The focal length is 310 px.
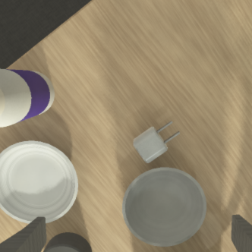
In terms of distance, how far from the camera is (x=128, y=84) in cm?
30.4

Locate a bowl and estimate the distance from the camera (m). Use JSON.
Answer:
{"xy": [164, 207], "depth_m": 0.318}

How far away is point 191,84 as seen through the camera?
30.1 centimetres

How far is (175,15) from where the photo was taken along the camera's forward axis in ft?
0.96

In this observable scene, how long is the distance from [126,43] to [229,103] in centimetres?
11.7

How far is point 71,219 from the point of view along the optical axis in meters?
0.33

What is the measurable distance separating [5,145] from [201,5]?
0.24m

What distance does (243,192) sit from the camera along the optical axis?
316mm

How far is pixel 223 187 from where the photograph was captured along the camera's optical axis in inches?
12.44

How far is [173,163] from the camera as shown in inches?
12.39

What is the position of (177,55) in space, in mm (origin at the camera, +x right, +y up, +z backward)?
(50, 68, -297)

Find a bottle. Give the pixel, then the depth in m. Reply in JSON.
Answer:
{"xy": [1, 97], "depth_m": 0.210}

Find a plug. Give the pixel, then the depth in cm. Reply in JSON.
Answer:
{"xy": [152, 143], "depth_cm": 28.5}

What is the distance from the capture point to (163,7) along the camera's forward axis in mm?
291

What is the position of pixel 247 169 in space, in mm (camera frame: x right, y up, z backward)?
(128, -45, -311)
